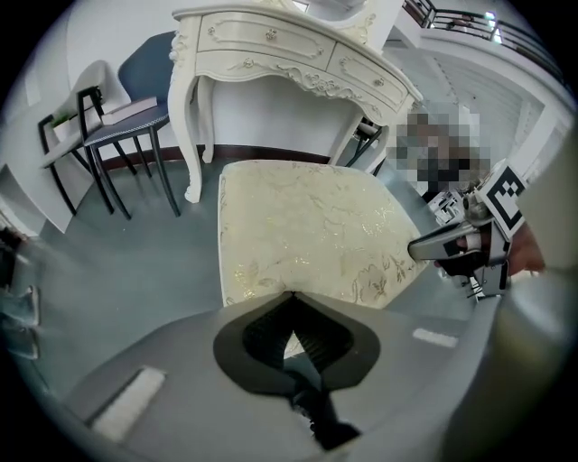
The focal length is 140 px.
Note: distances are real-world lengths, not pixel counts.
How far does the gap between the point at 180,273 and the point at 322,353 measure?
566 mm

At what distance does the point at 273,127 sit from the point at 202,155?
0.499 m

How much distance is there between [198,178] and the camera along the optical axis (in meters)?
0.518

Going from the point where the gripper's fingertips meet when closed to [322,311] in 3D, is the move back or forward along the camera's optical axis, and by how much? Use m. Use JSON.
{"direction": "back", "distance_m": 0.038}

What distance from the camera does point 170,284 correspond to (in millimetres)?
383

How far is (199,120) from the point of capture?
1.809 ft

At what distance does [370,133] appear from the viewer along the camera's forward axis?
83.6 centimetres

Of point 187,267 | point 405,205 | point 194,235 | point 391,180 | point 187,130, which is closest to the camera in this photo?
point 187,130

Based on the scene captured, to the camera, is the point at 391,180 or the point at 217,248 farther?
the point at 391,180

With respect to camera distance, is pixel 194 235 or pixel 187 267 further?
pixel 194 235

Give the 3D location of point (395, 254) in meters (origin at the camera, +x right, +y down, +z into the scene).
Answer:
(0.148, 0.036, 0.163)

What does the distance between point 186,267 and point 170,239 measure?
0.155 m

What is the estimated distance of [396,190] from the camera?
1.413 m

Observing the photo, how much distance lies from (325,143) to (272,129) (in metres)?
0.424

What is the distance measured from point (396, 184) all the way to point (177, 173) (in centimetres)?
231.9

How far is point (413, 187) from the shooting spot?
1.816 meters

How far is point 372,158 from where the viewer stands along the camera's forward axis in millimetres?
642

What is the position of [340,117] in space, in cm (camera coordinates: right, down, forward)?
(34.9, -78.5, 76.8)

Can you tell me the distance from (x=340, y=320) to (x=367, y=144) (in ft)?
4.033

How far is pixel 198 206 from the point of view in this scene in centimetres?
58.8

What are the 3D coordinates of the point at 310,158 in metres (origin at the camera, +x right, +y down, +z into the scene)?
(0.160, -0.572, 1.021)

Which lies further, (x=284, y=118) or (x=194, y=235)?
(x=284, y=118)

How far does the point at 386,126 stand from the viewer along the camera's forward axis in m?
0.482

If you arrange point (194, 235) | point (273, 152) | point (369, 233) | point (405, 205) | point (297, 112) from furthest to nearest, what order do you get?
point (405, 205) → point (273, 152) → point (297, 112) → point (194, 235) → point (369, 233)

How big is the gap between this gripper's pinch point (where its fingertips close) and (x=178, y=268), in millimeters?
546

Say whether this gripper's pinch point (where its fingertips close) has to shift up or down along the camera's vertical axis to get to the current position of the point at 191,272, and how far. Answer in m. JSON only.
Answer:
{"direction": "down", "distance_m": 0.110}

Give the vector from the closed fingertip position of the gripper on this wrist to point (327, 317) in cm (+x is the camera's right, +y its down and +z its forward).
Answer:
(1.2, -0.4, -4.4)
